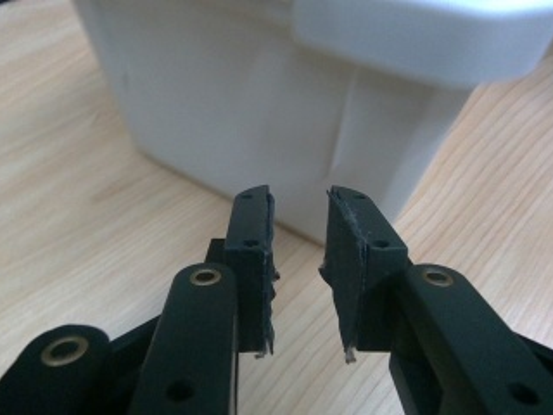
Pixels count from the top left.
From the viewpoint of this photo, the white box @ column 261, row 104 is 15 cm away.
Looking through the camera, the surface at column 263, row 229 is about 9 cm away.
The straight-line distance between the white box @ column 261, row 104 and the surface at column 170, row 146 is 7 cm.
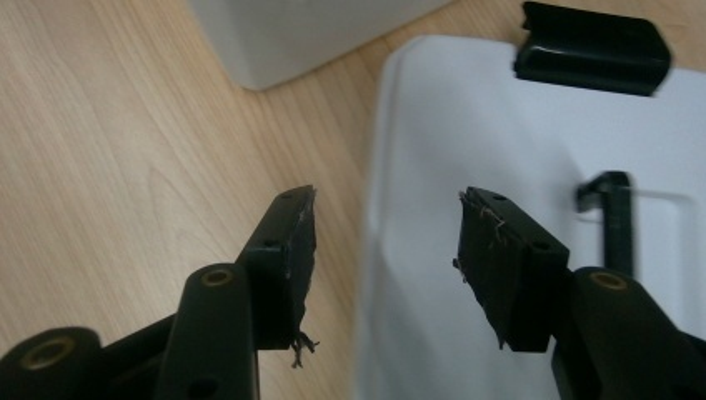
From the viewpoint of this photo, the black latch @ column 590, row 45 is 15 cm away.
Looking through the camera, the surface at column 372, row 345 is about 14 cm away.
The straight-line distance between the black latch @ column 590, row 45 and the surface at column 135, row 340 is 19 cm.
